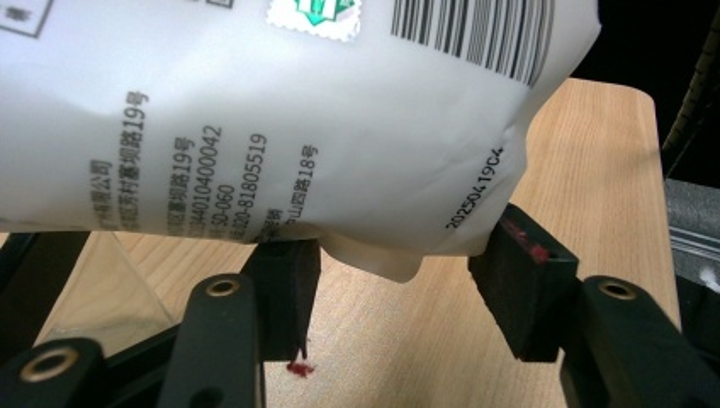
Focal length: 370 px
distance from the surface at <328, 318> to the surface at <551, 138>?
The actual distance between the surface at <328, 318> and the surface at <551, 138> is close to 202 millimeters.
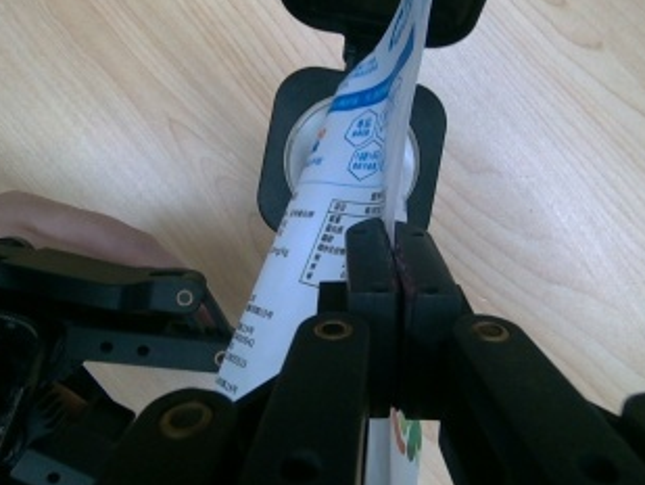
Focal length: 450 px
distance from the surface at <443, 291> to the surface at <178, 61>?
The actual distance between the surface at <443, 291> and the surface at <178, 61> is close to 253 millimeters.
